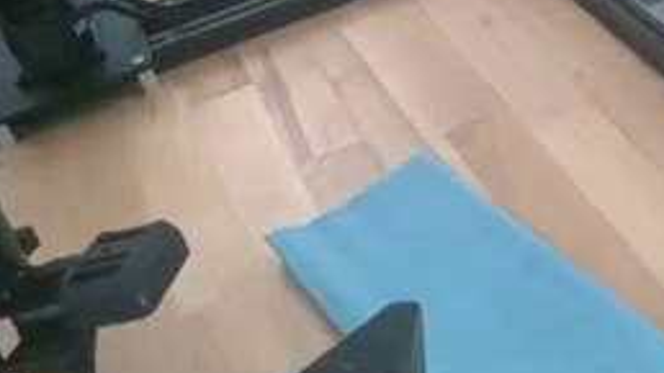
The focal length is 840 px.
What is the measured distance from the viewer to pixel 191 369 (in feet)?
1.495

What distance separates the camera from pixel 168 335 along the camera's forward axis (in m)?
0.477

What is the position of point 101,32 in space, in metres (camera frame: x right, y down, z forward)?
(-0.169, -0.116, 0.679)

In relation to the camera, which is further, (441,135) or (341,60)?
(341,60)

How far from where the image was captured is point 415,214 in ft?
1.576

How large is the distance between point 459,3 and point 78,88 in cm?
28.4

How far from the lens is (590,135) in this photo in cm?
50.0

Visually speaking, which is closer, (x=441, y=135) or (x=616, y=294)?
(x=616, y=294)

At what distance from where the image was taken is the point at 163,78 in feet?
2.188

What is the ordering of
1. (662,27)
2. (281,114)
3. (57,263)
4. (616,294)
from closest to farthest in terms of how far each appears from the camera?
1. (57,263)
2. (616,294)
3. (662,27)
4. (281,114)

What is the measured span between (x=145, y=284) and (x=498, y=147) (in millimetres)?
251

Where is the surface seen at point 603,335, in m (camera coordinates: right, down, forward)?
(0.129, 0.071, 0.383)

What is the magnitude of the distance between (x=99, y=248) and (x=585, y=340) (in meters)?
0.220

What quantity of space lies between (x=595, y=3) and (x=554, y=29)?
1.37 inches

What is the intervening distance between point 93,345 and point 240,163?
200 mm

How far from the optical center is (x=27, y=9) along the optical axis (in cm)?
62.3

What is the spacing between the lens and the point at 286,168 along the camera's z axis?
553mm

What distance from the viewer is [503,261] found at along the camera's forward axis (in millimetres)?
437

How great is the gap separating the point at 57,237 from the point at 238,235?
0.396 feet

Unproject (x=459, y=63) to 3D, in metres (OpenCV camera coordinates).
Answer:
(0.091, -0.087, 0.589)

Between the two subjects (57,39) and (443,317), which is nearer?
(443,317)

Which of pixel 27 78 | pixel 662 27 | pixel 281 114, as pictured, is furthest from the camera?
pixel 27 78

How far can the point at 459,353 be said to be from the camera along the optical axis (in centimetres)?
39.7
